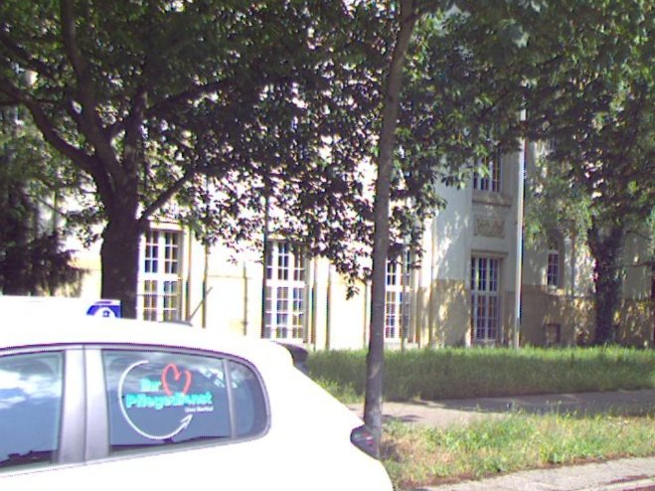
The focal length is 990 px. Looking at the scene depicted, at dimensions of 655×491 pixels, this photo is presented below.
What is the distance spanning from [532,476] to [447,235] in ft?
83.3

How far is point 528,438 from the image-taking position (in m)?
10.3

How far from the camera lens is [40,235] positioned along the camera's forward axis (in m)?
20.6

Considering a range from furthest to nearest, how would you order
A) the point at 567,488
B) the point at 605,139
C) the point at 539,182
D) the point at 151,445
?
the point at 539,182, the point at 605,139, the point at 567,488, the point at 151,445

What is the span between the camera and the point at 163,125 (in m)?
16.8

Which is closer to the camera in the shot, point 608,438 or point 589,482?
point 589,482

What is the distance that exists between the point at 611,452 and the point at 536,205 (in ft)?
89.4

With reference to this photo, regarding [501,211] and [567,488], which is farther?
[501,211]

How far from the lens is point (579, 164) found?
1676 cm

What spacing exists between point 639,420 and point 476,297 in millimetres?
22971

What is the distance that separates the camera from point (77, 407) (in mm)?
3488

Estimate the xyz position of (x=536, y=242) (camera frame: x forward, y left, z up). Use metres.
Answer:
(36.38, -7.80, 0.11)

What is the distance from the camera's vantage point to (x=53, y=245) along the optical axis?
805 inches

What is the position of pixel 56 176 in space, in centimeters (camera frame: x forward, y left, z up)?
(1976, 525, 127)

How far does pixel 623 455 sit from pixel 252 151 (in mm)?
7221

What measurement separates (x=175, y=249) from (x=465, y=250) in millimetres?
10834

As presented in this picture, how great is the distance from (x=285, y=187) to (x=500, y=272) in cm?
2064

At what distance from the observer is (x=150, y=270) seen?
27.4 m

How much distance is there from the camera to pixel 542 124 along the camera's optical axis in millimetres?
15439

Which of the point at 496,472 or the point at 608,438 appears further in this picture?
the point at 608,438

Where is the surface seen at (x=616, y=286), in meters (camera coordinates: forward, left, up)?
(34.41, -10.28, -1.39)

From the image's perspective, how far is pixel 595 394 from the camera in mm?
16154

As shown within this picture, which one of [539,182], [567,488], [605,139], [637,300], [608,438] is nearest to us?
[567,488]
